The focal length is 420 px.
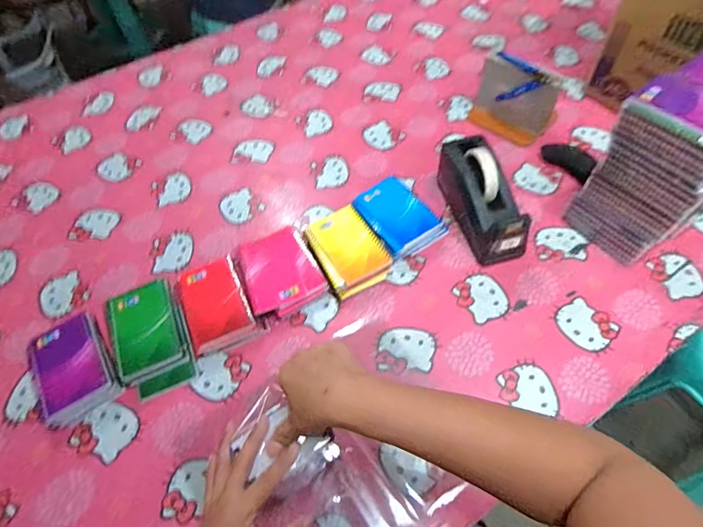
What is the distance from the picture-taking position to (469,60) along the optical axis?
3.221ft

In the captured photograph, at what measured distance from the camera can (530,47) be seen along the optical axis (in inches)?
39.36

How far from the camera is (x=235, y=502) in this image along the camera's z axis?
15.39 inches

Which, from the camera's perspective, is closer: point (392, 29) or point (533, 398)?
point (533, 398)

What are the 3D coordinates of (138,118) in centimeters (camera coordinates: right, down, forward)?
(-46.8, -31.8, 93.9)

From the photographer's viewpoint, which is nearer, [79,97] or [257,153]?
[257,153]

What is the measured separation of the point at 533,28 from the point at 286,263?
2.957 feet

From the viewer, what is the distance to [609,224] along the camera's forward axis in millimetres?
652

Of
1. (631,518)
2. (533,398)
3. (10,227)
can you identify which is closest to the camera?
(631,518)

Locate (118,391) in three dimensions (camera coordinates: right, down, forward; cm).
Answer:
(-31.8, 17.6, 58.6)

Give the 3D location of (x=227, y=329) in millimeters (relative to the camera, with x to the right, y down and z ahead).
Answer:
(-176, 94, 602)

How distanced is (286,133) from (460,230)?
42.8cm

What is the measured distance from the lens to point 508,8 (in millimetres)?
1111

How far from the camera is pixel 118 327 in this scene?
1.973ft

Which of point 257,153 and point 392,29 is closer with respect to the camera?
point 257,153

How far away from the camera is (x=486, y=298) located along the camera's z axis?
64.3 centimetres

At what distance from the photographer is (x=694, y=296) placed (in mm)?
619

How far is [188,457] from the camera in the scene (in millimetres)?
551

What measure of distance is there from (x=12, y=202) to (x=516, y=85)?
38.85 inches

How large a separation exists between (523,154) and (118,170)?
80.4 cm

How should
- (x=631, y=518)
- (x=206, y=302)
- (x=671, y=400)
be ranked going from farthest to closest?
(x=671, y=400)
(x=206, y=302)
(x=631, y=518)

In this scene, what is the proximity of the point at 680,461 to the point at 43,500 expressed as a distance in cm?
149.1

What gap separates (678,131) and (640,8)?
37.5cm
